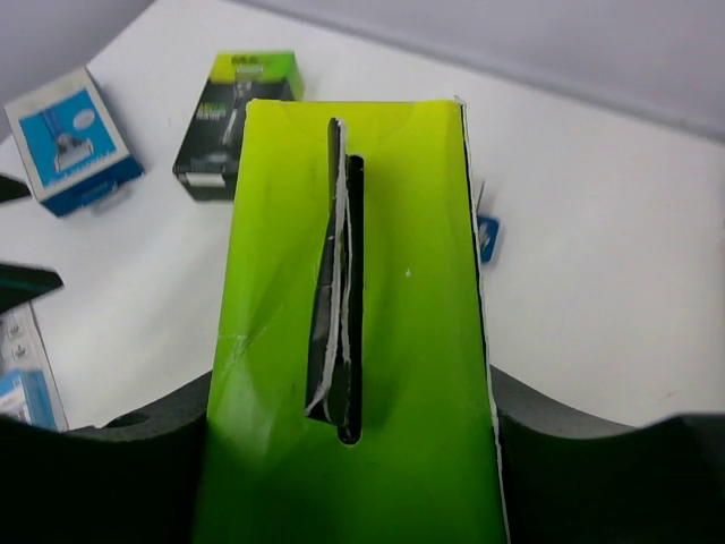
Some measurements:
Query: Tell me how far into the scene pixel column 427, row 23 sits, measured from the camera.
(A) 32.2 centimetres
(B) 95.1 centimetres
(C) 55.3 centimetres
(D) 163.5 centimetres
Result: C
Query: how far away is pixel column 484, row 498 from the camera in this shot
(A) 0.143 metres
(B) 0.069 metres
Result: B
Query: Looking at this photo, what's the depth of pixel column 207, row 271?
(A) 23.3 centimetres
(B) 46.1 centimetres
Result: B
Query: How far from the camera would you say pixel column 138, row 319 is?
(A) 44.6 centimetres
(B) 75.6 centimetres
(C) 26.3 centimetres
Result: A
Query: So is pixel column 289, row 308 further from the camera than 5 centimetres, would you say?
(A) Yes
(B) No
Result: A
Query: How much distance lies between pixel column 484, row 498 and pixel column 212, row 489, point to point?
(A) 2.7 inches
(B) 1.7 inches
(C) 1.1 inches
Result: B
